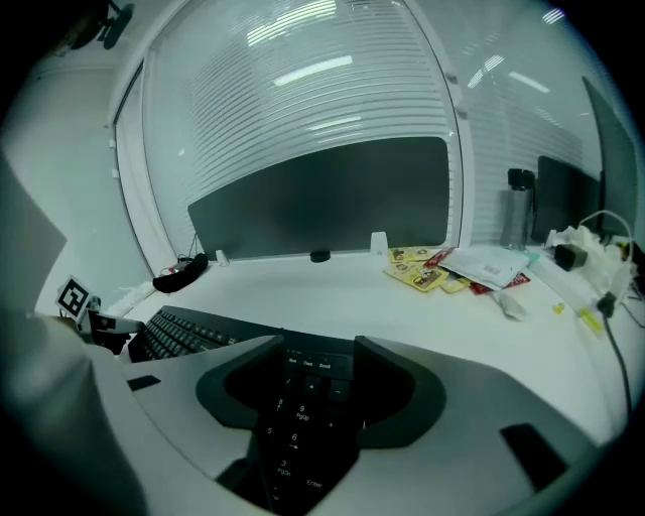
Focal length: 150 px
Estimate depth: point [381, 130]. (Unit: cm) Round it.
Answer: Roughly 24 centimetres.
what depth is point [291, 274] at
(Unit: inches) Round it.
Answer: The depth is 13 inches.
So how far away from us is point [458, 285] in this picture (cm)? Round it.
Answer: Roughly 19 centimetres from the viewpoint.
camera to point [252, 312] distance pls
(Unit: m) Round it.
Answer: The depth is 0.25 metres.
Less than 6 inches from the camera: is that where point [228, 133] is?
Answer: no
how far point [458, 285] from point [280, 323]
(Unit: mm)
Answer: The distance is about 280 millimetres.
